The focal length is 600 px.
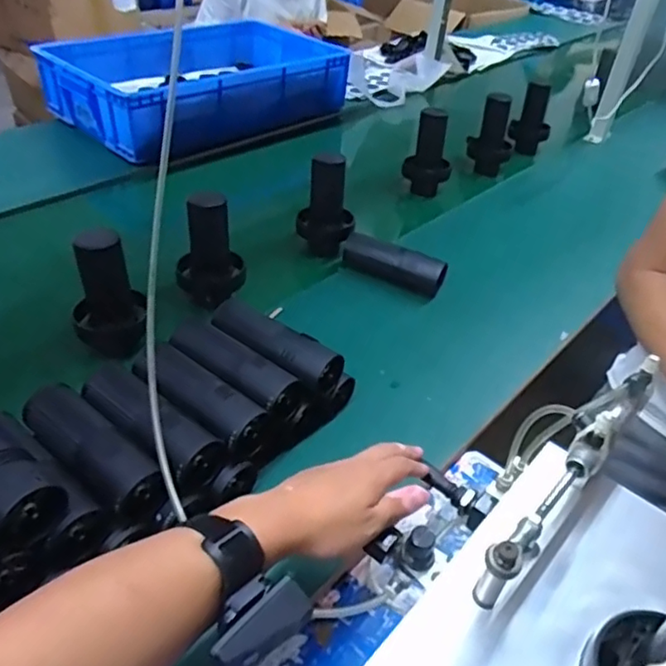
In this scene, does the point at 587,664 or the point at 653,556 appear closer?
the point at 587,664

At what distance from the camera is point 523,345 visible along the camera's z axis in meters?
0.890

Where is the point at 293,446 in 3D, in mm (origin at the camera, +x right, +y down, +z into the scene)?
(-46, 132, 698)

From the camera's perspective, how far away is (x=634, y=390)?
1.664ft

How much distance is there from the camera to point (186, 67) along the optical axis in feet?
5.385

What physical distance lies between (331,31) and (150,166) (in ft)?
5.156

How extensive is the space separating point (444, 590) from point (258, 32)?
63.81 inches

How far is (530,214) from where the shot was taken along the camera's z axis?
1.193m

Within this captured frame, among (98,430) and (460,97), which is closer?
(98,430)

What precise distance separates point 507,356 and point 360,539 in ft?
1.570

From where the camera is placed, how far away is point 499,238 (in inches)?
42.91

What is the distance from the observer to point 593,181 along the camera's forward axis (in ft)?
4.733

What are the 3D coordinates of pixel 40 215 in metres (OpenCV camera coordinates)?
(-0.553, -0.222, 1.138)

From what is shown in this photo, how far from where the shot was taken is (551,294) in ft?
3.191

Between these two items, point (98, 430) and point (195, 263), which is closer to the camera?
point (98, 430)

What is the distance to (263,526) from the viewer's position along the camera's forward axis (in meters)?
0.426

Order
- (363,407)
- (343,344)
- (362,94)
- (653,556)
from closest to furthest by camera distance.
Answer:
(653,556) → (363,407) → (343,344) → (362,94)

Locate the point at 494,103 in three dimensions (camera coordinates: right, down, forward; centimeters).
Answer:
(35.0, -49.7, 130.1)

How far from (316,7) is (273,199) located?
1113mm

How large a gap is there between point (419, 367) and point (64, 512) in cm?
48.9

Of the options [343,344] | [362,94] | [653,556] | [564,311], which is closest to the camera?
[653,556]

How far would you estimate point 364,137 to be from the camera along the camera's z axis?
1673 millimetres

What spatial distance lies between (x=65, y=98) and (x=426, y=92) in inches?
40.65
